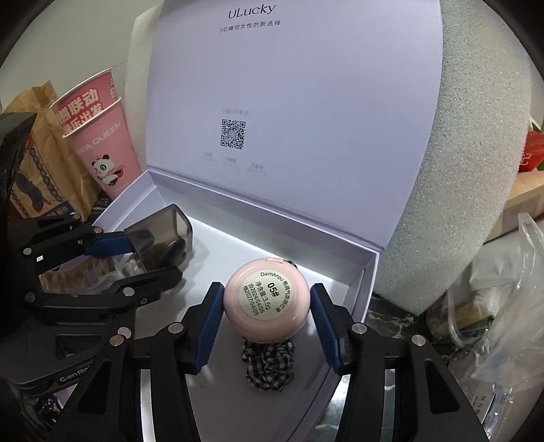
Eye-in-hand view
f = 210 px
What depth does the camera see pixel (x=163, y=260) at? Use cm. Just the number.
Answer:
12.8
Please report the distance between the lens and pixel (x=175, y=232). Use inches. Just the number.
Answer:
5.3
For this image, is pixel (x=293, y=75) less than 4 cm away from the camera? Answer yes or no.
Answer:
no
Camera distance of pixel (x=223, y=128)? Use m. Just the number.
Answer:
0.125
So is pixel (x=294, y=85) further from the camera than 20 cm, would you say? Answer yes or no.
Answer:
no
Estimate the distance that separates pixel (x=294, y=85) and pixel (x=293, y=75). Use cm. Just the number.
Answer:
0.6
